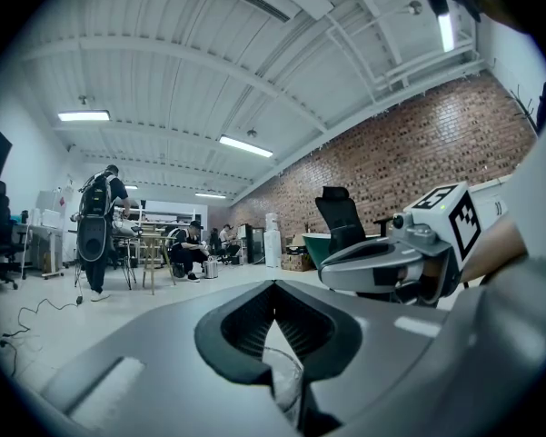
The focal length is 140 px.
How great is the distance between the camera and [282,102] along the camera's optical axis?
180.8 cm

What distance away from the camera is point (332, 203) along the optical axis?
1.390 metres

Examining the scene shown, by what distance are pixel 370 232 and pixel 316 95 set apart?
2.443 meters

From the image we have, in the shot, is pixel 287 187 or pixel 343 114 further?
pixel 287 187

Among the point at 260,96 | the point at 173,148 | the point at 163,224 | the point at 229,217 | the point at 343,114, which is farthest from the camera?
the point at 229,217

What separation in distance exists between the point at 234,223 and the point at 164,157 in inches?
142.61

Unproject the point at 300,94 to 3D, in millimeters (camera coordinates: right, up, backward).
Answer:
(453, 2096, -1808)

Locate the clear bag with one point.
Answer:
(284,385)

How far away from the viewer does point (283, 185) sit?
3.484 m

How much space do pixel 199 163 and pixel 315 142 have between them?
3.180 metres

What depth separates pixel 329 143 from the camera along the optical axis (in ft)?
8.026

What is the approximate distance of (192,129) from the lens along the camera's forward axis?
91.05 inches

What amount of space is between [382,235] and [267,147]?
121.56 inches

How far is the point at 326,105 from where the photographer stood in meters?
2.030

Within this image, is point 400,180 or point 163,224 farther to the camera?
point 163,224

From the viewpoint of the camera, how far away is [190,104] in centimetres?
175.8

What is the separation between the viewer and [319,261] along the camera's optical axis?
1.831 meters

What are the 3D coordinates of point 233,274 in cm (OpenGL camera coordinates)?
(-74.5, -107.7, -247.2)
